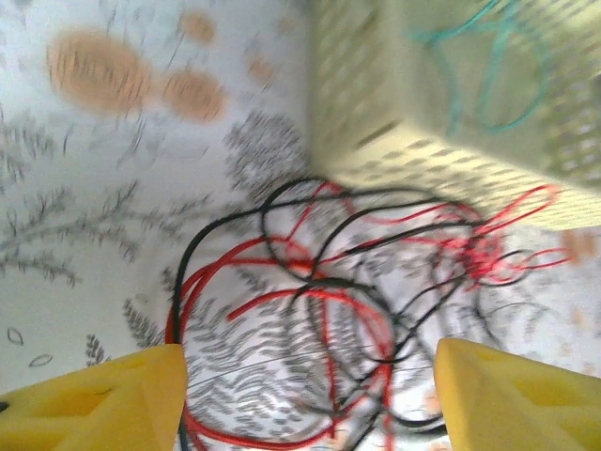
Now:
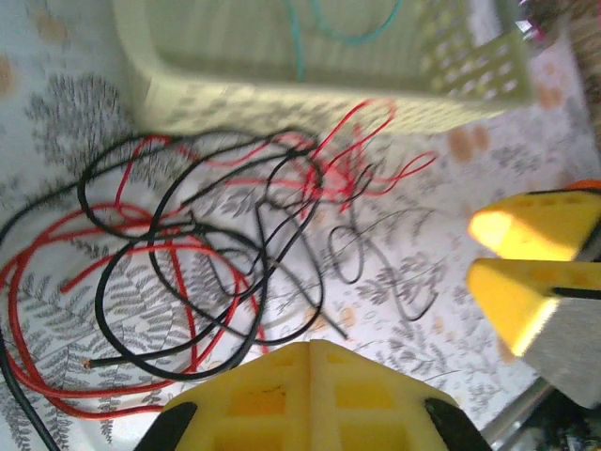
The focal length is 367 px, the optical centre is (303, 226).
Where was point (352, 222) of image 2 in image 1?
[476, 304]
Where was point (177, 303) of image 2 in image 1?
[317, 356]
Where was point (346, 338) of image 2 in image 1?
hidden
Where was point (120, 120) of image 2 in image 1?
[298, 161]
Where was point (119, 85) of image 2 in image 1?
[303, 129]
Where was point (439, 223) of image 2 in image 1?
[550, 323]
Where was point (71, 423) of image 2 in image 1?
out of view
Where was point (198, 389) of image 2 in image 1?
on the gripper
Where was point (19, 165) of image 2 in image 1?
[211, 185]
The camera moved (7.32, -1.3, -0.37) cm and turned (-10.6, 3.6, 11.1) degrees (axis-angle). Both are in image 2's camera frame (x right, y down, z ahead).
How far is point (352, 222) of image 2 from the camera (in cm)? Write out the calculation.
Match in image 1: (476, 304)
Lens distortion: small
Corrected for the turn = (476, 304) rotated by (10.6, -3.6, -11.1) degrees = (451, 203)
Disparity in x = 451 - 352 = 99 px
Pixels from centre = 451 - 303 = 148 px
Depth = (focal length * move right - pixels from centre * move ahead) / disparity = (367 * 7.32 - 148 * (-0.37)) / 99 = (2686.44 - (-54.76)) / 99 = 2741.2 / 99 = 27.7 cm
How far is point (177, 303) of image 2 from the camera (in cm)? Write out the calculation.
Match in image 1: (317, 356)
Lens distortion: small
Corrected for the turn = (317, 356) rotated by (10.6, -3.6, -11.1) degrees = (311, 281)
Disparity in x = 311 - 177 = 134 px
Pixels from centre = 311 - 303 = 8 px
Depth = (focal length * move right - pixels from centre * move ahead) / disparity = (367 * 7.32 - 8 * (-0.37)) / 134 = (2686.44 - (-2.96)) / 134 = 2689.4 / 134 = 20.1 cm
